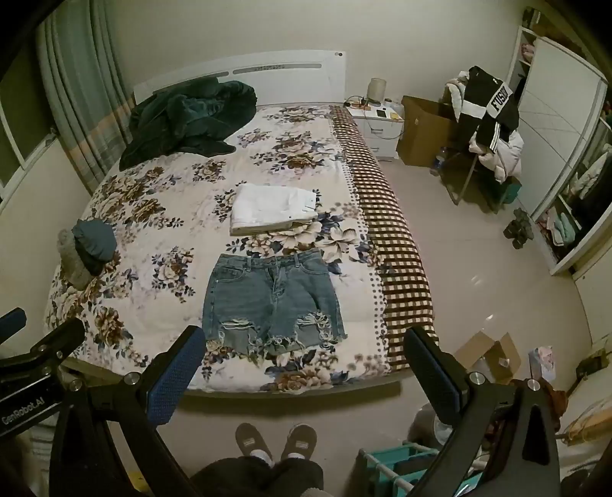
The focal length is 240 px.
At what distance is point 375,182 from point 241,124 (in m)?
1.046

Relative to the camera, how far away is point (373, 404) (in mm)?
973

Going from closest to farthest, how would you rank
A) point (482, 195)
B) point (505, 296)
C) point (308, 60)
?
point (505, 296)
point (308, 60)
point (482, 195)

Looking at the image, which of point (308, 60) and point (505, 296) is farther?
point (308, 60)

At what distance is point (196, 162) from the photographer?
1.181 m

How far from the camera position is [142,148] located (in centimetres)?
117.3

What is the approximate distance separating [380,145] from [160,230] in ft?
6.108

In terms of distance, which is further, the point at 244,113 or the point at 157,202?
the point at 244,113

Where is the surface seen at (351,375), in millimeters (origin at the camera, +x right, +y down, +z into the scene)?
(144, 357, 653)

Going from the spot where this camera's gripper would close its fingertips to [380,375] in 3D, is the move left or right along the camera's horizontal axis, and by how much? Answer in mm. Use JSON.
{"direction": "right", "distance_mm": 245}

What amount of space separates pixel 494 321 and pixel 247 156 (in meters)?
1.894

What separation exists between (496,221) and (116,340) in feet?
9.328

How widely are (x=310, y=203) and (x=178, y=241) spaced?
22.25 inches

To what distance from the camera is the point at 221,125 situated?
1275 mm

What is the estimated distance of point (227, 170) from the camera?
3.711 ft

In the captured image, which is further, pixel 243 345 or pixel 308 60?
pixel 308 60

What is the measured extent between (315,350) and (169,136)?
1454 millimetres

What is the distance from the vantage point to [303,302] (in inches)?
29.25

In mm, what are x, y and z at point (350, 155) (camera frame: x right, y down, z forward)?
(256, -569, 1197)

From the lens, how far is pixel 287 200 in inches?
36.59

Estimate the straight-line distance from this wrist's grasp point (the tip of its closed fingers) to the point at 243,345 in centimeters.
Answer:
63.3

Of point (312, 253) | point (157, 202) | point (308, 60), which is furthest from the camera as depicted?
point (308, 60)

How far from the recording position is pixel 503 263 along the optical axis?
143.2 centimetres

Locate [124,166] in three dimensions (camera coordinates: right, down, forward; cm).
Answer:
(-126.1, -64.6, 120.1)

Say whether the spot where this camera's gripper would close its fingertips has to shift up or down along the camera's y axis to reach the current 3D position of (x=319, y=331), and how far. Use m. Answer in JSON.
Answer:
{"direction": "down", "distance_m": 0.189}

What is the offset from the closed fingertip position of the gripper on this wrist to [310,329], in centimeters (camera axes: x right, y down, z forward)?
(1.7, 18.2, 58.2)

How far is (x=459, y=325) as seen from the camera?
1187mm
